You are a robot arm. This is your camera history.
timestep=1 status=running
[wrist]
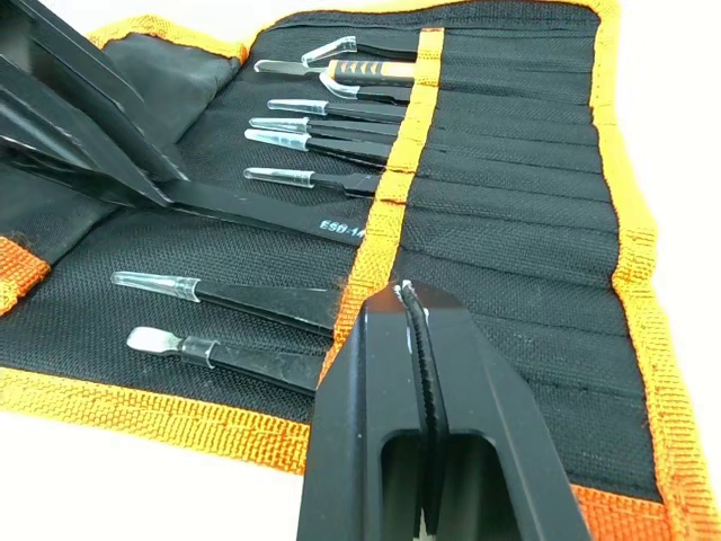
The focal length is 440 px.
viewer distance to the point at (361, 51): 20.1cm
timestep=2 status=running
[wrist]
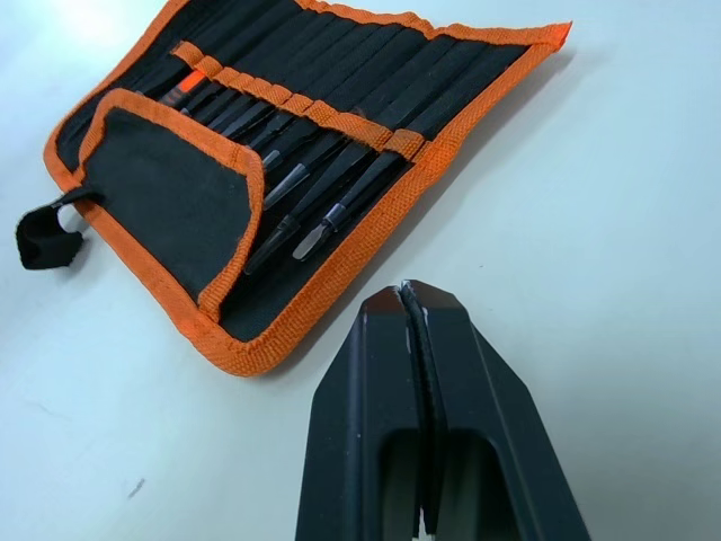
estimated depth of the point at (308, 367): 12.5cm
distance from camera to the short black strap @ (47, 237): 17.9cm
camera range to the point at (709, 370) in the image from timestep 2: 9.5cm
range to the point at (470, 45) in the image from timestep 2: 16.3cm
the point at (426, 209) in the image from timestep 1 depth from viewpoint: 13.2cm
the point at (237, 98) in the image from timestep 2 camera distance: 19.8cm
